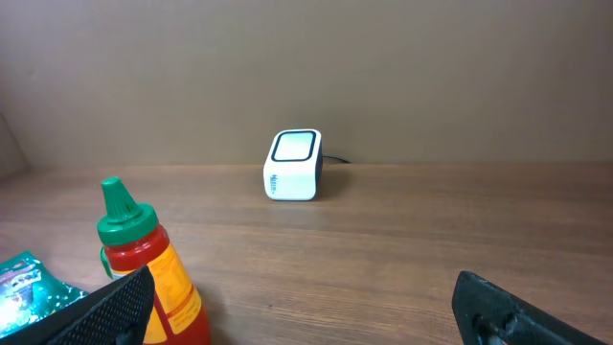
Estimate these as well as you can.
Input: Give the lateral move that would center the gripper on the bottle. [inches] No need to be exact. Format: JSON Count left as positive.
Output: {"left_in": 5}
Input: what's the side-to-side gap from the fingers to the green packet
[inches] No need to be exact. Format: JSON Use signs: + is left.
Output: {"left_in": 12}
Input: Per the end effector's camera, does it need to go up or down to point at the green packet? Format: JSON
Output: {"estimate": "down"}
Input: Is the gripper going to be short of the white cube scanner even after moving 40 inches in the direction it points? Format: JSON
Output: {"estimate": false}
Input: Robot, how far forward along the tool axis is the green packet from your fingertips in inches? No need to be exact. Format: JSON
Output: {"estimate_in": 7}
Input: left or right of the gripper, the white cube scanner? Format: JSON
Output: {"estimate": "left"}
